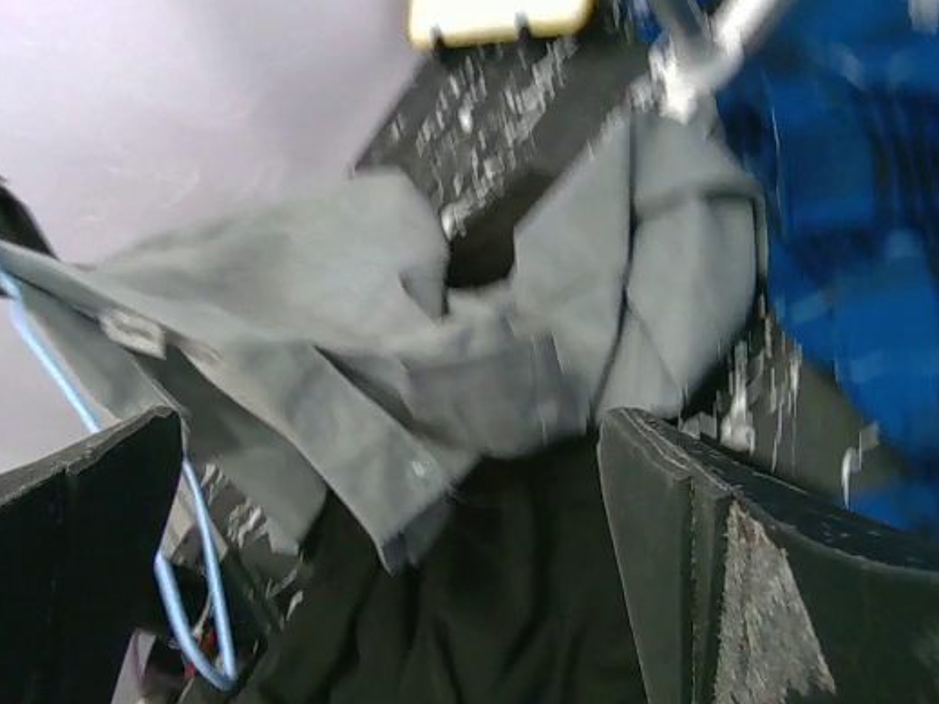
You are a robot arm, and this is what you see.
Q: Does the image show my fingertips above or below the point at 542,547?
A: above
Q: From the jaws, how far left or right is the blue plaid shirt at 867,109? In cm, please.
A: right by 22.3
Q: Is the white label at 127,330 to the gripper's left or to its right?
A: left
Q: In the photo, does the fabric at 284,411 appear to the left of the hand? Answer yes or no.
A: yes
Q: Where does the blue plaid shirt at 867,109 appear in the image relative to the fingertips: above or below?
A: above
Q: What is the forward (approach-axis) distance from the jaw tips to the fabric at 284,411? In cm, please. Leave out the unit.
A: 9.2
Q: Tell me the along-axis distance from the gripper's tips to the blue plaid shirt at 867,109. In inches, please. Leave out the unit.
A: 8.4
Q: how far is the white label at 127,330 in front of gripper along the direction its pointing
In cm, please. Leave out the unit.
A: 14.4
